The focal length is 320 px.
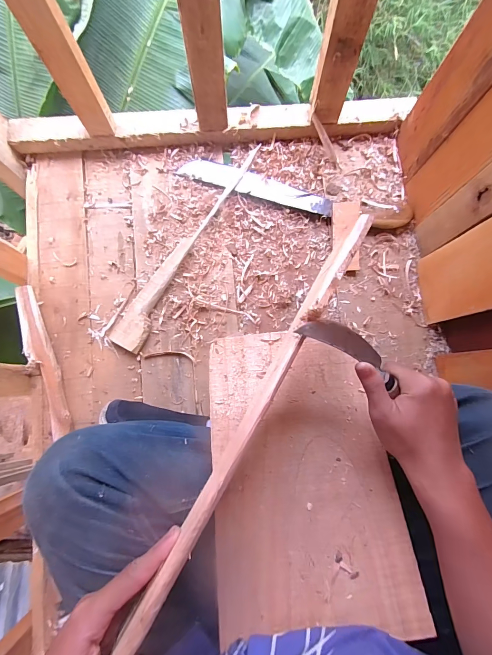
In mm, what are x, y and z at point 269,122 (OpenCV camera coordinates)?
(43, -378, 596)

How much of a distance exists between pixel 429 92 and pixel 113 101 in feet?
3.475

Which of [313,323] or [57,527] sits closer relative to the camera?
[313,323]

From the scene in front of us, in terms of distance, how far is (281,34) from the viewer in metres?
1.184

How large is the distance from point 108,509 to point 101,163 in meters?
0.585

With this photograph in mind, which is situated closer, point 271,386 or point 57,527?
point 271,386

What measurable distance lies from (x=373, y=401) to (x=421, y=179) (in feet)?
1.455

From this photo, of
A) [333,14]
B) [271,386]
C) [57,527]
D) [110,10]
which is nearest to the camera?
[271,386]

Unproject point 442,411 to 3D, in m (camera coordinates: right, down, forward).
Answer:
(0.182, 0.078, 0.299)

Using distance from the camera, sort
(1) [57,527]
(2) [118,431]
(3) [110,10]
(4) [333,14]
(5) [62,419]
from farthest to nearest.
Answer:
(3) [110,10] → (5) [62,419] → (4) [333,14] → (2) [118,431] → (1) [57,527]

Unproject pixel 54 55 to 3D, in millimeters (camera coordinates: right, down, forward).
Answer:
(-258, -367, 436)

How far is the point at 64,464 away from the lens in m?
0.327

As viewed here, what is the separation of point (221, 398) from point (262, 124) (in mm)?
505

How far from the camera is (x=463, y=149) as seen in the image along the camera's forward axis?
0.451m

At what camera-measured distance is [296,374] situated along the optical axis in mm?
419

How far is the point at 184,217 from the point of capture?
23.58 inches

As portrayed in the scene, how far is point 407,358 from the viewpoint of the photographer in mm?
568

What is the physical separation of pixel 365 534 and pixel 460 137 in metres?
0.529

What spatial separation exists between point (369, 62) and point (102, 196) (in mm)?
2250

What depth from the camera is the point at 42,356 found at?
21.42 inches

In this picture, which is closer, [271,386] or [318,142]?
[271,386]

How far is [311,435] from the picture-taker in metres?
0.387

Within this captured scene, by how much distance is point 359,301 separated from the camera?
1.902ft
